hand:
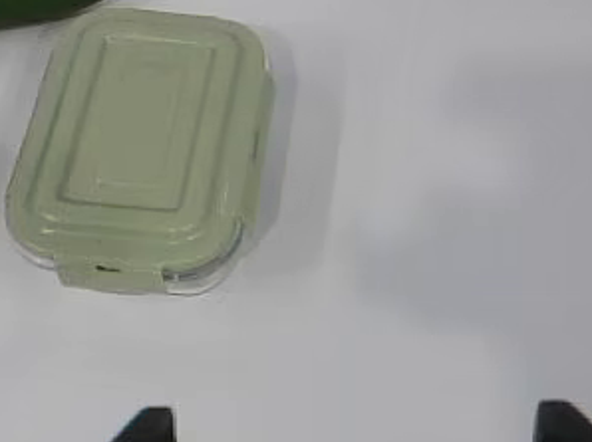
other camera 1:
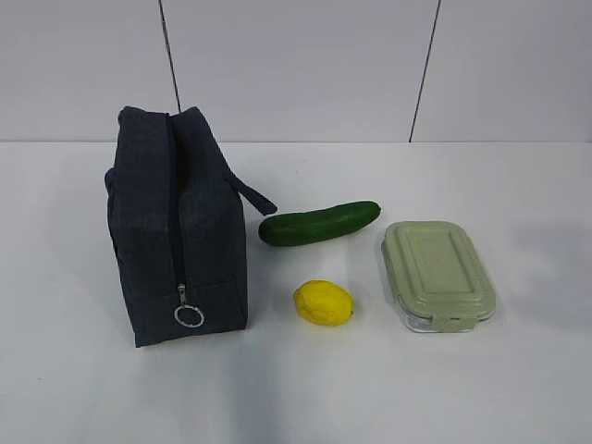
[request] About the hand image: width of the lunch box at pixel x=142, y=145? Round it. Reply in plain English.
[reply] Edge to edge, the lunch box at pixel x=142, y=145 spans 11 cm.
